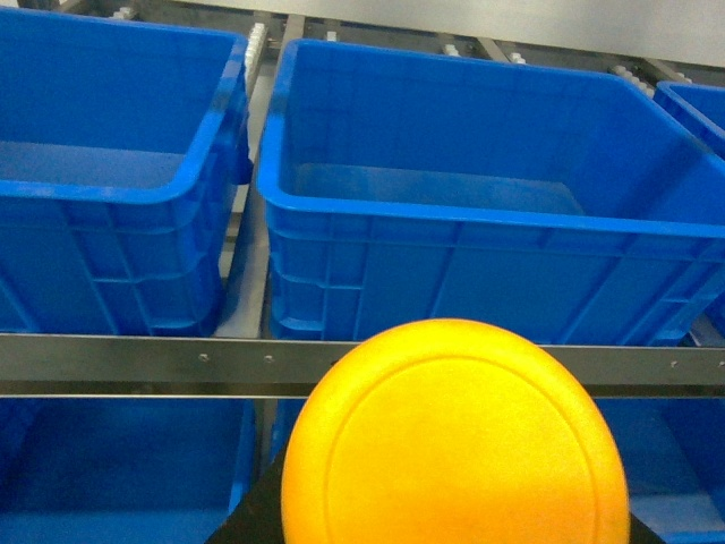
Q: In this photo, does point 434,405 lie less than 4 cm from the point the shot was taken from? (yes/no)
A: no
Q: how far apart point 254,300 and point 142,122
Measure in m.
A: 0.307 m
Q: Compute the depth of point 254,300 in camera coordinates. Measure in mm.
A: 415 mm
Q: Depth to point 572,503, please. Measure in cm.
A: 7.2 cm
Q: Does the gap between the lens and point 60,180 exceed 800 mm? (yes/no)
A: no
